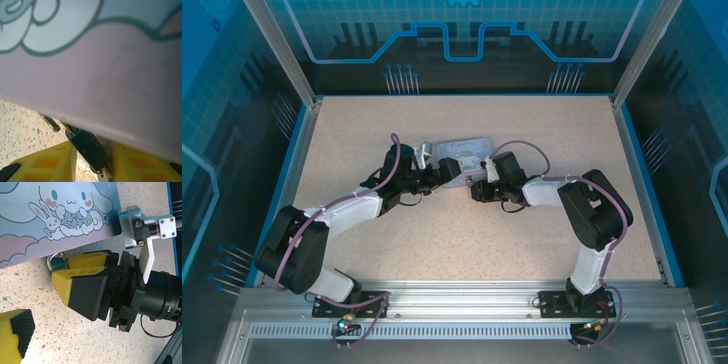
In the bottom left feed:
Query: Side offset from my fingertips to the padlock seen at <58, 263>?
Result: Left 7.3 cm
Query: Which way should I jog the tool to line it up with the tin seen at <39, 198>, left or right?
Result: Left
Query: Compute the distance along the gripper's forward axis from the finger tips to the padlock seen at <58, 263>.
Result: 11.4 cm
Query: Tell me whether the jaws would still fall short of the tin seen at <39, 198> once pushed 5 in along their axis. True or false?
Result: False
